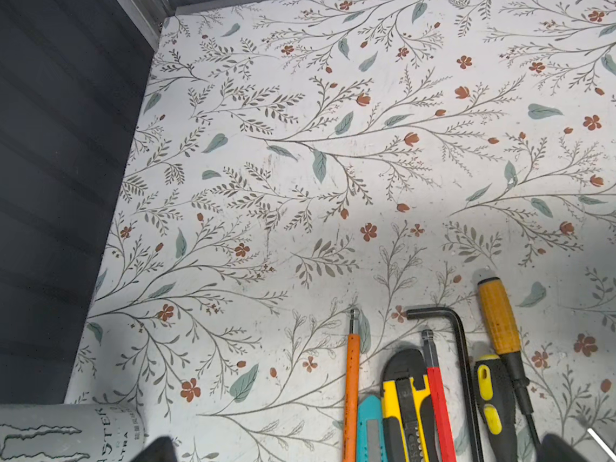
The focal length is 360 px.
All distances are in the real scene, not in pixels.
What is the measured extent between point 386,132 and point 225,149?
18.2cm

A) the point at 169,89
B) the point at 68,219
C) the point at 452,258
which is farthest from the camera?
the point at 169,89

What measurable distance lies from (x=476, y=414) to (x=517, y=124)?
259 mm

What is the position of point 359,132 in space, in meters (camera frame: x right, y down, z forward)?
(0.057, -0.098, 0.392)

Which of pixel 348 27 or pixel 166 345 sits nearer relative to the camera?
pixel 166 345

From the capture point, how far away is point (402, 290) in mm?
313

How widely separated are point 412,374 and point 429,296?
66 mm

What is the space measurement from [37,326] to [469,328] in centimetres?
41.5

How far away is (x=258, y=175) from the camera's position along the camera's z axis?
40.5 cm

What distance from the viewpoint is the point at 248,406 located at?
31.3cm

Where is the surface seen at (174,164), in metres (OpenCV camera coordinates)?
(-0.148, -0.070, 0.444)

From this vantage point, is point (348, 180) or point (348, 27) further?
point (348, 27)

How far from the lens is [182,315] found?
36.4 centimetres

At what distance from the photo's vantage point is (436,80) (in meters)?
0.39

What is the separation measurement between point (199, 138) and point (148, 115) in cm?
8.5

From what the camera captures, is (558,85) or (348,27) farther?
(348,27)

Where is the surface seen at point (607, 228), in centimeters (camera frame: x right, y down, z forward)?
(25.7, -0.2, 28.2)

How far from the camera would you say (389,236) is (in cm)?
33.6

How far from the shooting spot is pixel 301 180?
0.39 m

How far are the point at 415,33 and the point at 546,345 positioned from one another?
1.133 feet

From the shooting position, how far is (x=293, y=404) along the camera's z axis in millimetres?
303

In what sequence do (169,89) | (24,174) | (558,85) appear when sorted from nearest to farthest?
1. (558,85)
2. (24,174)
3. (169,89)

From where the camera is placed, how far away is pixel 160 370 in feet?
1.14
